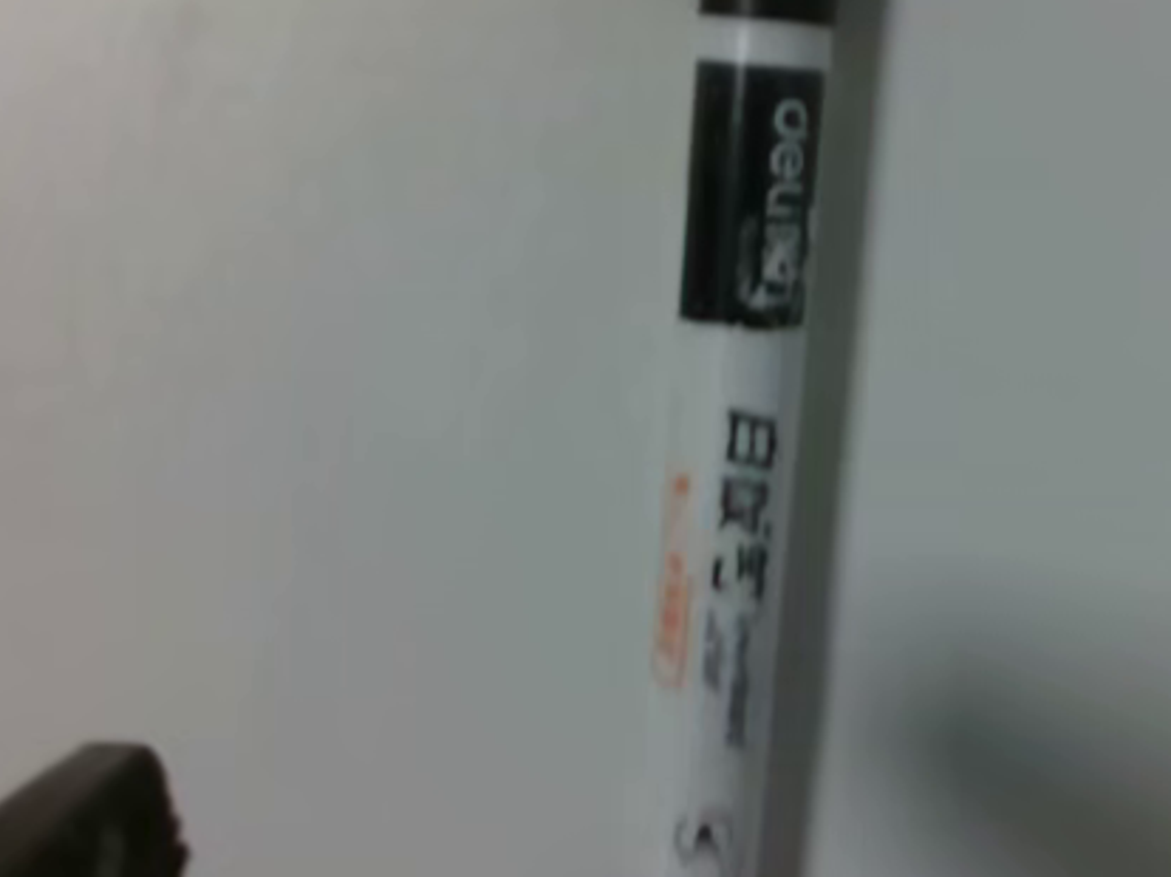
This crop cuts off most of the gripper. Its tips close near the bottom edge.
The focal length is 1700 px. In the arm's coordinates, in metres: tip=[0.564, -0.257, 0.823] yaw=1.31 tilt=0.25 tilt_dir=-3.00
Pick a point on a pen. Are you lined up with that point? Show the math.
Pen: pixel (748, 388)
Going straight down, the gripper lands at: (878, 569)
Gap right in the image ≈ -0.014 m
Gap up in the image ≈ 0.024 m
Image right, in the arm's axes = (cos(yaw), sin(yaw)) = (cos(1.31), sin(1.31)) = (0.258, 0.966)
Image up, in the arm's axes = (-sin(yaw), cos(yaw)) = (-0.966, 0.258)
Move = gap right × image right + gap up × image up = -0.014 × (0.258, 0.966) + 0.024 × (-0.966, 0.258) = (-0.027, -0.007) m
Target = tip + move = (0.564, -0.257) + (-0.027, -0.007) = (0.537, -0.264) m
Distance to move = √((-0.027)² + (-0.007)²) = 0.028 m
Lined up (within 0.02 m)? 0.028 ≥ 0.02, so no
